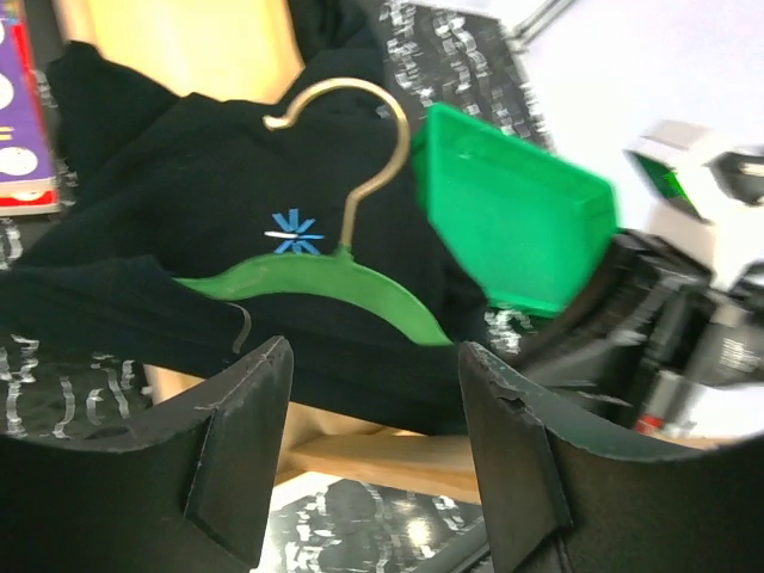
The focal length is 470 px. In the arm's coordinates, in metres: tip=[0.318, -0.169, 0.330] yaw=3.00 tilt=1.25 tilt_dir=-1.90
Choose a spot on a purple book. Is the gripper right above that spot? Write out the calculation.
Purple book: pixel (28, 173)
Where the gripper would land: (200, 412)
Gap right in the picture ≈ -0.158 m
Gap up in the picture ≈ 0.168 m
Picture right, in the arm's axes = (cos(yaw), sin(yaw)) = (cos(3.00), sin(3.00)) = (-0.990, 0.141)
Picture up, in the arm's axes = (-sin(yaw), cos(yaw)) = (-0.141, -0.990)
Move = gap right * picture right + gap up * picture up = -0.158 * (-0.990, 0.141) + 0.168 * (-0.141, -0.990) = (0.133, -0.189) m
Goal = tip + move = (0.318, -0.169) + (0.133, -0.189) = (0.451, -0.358) m
Length of the move = sqrt(0.133^2 + (-0.189)^2) = 0.231 m
Lined up (within 0.02 m)? 0.231 >= 0.02, so no
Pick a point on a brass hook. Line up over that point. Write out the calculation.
Brass hook: pixel (308, 94)
Where the gripper would land: (200, 412)
Gap right in the picture ≈ 0.046 m
Gap up in the picture ≈ 0.306 m
Picture right, in the arm's axes = (cos(yaw), sin(yaw)) = (cos(3.00), sin(3.00)) = (-0.990, 0.141)
Picture up, in the arm's axes = (-sin(yaw), cos(yaw)) = (-0.141, -0.990)
Move = gap right * picture right + gap up * picture up = 0.046 * (-0.990, 0.141) + 0.306 * (-0.141, -0.990) = (-0.089, -0.296) m
Goal = tip + move = (0.318, -0.169) + (-0.089, -0.296) = (0.229, -0.465) m
Length of the move = sqrt((-0.089)^2 + (-0.296)^2) = 0.309 m
Lined up before the move (within 0.02 m)? 0.309 >= 0.02, so no
